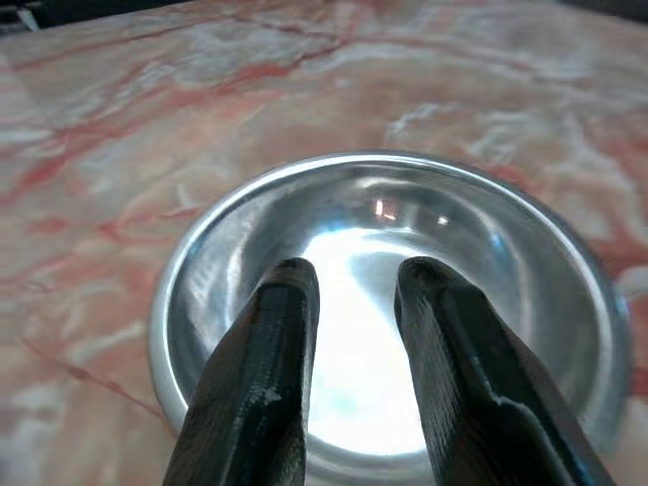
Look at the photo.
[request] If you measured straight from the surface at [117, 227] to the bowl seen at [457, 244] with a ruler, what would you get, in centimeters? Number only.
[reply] 21.3
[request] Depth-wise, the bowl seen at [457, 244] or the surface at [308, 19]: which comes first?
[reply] bowl seen at [457, 244]
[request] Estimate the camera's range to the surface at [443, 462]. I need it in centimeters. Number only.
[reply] 6.9
